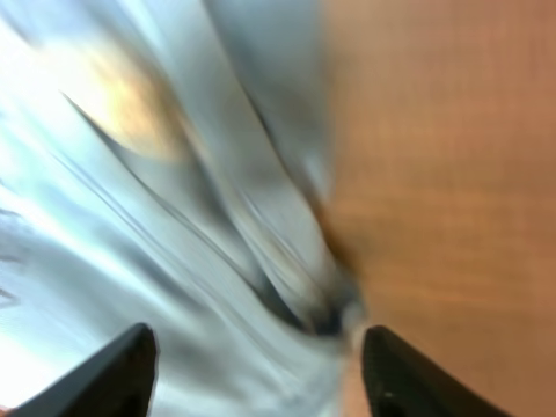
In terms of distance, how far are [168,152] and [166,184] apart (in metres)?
0.01

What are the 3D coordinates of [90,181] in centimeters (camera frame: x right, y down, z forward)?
(-8.4, -1.2, 16.3)

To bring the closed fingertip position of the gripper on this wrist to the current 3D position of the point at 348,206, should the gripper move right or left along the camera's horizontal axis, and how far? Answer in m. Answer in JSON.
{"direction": "right", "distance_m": 0.035}

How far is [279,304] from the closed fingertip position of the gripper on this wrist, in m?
0.08

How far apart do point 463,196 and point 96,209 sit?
0.16m

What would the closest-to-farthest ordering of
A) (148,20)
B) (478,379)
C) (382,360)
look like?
(382,360)
(148,20)
(478,379)

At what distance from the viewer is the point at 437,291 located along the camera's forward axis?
176mm

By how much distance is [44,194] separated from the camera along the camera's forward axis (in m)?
0.17

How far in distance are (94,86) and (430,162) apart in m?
0.14

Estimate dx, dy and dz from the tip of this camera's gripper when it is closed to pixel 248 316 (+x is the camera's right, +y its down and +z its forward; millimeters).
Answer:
(-9, 17, 84)

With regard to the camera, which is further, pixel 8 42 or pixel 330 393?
pixel 330 393

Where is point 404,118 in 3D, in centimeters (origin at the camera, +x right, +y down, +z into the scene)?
(5.1, -3.6, 15.4)

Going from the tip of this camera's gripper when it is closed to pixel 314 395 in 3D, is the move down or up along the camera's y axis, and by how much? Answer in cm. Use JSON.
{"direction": "down", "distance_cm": 6.1}

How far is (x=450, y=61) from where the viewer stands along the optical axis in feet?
0.48

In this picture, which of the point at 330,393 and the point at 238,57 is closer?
the point at 238,57

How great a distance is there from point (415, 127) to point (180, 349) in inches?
5.90

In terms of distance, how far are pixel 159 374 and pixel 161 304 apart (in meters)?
0.04

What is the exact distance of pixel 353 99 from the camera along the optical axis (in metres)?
0.15

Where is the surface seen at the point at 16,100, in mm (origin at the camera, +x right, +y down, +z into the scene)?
(-113, -47, 155)

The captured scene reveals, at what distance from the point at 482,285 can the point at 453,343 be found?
3.2 cm

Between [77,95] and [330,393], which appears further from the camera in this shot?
[330,393]

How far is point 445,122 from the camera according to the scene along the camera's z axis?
0.504 ft

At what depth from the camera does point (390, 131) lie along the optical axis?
15.5cm

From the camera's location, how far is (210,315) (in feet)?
0.59

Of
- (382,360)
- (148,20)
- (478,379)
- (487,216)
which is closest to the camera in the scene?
(382,360)

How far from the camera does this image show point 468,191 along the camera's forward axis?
16.2 centimetres

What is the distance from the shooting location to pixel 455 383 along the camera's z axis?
65 millimetres
